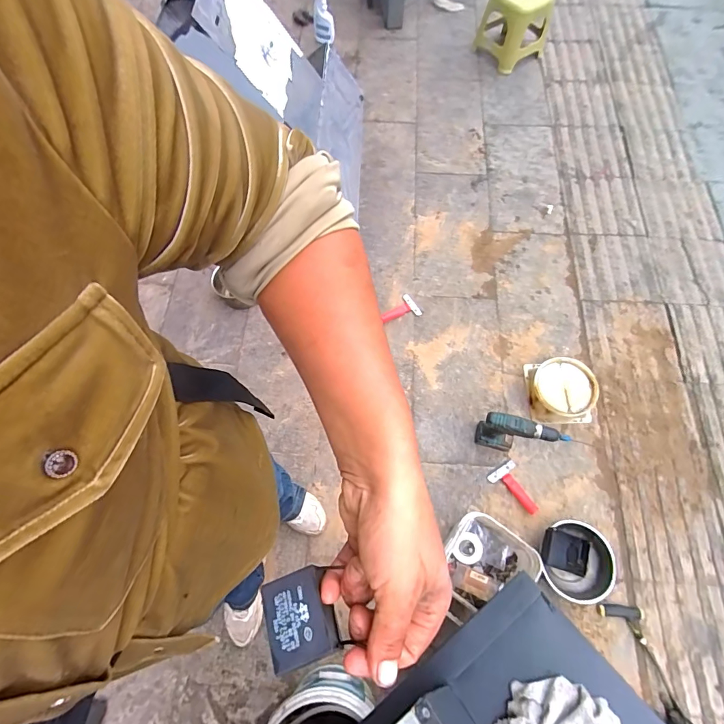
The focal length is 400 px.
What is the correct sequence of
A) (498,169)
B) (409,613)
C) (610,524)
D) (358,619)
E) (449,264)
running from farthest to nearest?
(498,169)
(449,264)
(610,524)
(358,619)
(409,613)

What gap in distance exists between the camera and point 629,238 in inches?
64.77

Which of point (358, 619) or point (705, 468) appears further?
point (705, 468)

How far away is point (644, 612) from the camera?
3.724ft

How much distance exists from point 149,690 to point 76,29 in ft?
4.439

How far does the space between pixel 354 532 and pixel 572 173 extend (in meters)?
2.018

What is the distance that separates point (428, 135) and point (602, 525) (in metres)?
1.635

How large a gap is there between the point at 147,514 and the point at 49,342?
0.129 metres

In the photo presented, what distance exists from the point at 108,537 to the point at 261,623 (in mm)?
1084

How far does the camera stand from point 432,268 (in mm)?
1475

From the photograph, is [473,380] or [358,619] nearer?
[358,619]

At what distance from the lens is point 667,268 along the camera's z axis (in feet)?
5.264

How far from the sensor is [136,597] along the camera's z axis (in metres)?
0.251

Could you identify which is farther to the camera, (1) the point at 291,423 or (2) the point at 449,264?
(2) the point at 449,264

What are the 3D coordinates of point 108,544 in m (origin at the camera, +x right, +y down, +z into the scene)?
(-0.117, 0.084, 0.182)

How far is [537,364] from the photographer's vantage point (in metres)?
1.358

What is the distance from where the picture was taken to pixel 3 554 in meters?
0.136

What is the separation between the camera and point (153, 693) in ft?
3.287

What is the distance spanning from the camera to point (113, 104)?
14.4cm

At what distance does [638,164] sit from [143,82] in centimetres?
243.1

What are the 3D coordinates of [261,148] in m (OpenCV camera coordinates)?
(-0.055, -0.116, 0.215)

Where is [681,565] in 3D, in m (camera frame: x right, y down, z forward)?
(0.959, 0.612, 1.188)

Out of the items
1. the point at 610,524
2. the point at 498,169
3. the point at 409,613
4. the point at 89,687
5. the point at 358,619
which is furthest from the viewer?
the point at 498,169
